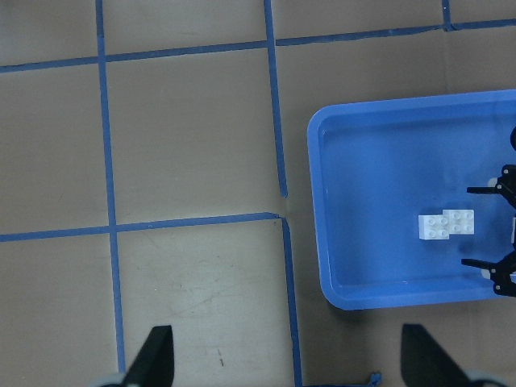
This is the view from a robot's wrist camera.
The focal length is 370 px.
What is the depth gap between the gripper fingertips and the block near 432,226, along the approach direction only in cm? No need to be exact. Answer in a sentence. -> Ignoring sideways offset, the block near 432,226 is ahead of the fingertips along the approach axis by 33 centimetres.
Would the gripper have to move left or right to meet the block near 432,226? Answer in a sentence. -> Aligning the TCP with the block near 432,226 requires a shift to the right.
